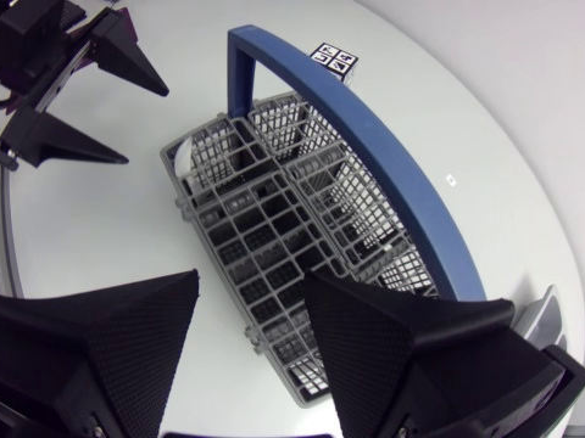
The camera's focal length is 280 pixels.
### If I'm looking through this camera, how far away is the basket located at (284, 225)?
7.5 inches

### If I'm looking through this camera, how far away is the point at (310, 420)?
9.4 inches

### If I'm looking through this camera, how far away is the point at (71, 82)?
14.2 inches

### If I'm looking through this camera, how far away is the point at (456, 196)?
14.3 inches

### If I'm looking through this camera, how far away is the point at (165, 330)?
3.2 inches

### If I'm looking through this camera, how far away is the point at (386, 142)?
3.8 inches

